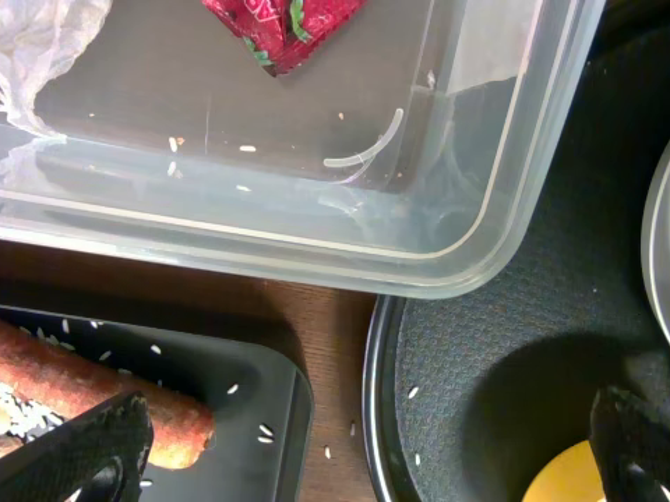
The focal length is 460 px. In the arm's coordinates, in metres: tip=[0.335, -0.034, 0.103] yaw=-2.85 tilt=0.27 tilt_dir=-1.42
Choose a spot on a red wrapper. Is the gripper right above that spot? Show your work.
Red wrapper: pixel (284, 34)
Where the gripper would land: (361, 282)
Error right in the image ≈ -0.030 m
Error up in the image ≈ 0.099 m
Image right, in the arm's axes = (cos(yaw), sin(yaw)) = (cos(-2.85), sin(-2.85)) = (-0.958, -0.287)
Image up, in the arm's axes = (-sin(yaw), cos(yaw)) = (0.287, -0.958)
Move = error right × image right + error up × image up = -0.030 × (-0.958, -0.287) + 0.099 × (0.287, -0.958) = (0.057, -0.086) m
New position = tip + move = (0.335, -0.034) + (0.057, -0.086) = (0.392, -0.120) m
Length of the move = √(0.057² + (-0.086)²) = 0.103 m
Lined up (within 0.02 m)? 0.103 ≥ 0.02, so no
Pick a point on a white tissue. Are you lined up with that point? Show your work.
White tissue: pixel (27, 36)
Where the gripper would land: (361, 282)
Error right in the image ≈ -0.120 m
Error up in the image ≈ 0.095 m
Image right, in the arm's axes = (cos(yaw), sin(yaw)) = (cos(-2.85), sin(-2.85)) = (-0.958, -0.287)
Image up, in the arm's axes = (-sin(yaw), cos(yaw)) = (0.287, -0.958)
Move = error right × image right + error up × image up = -0.120 × (-0.958, -0.287) + 0.095 × (0.287, -0.958) = (0.142, -0.057) m
New position = tip + move = (0.335, -0.034) + (0.142, -0.057) = (0.477, -0.091) m
Length of the move = √(0.142² + (-0.057)²) = 0.153 m
Lined up (within 0.02 m)? 0.153 ≥ 0.02, so no
